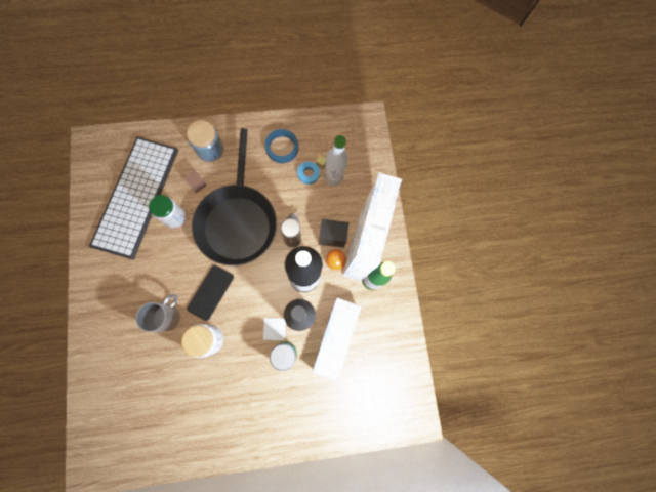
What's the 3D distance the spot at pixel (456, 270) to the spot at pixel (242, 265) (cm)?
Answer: 108.4 cm
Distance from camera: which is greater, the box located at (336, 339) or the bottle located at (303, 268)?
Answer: The box
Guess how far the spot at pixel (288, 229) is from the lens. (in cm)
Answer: 97.2 cm
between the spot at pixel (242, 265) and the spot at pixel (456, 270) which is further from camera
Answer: The spot at pixel (456, 270)
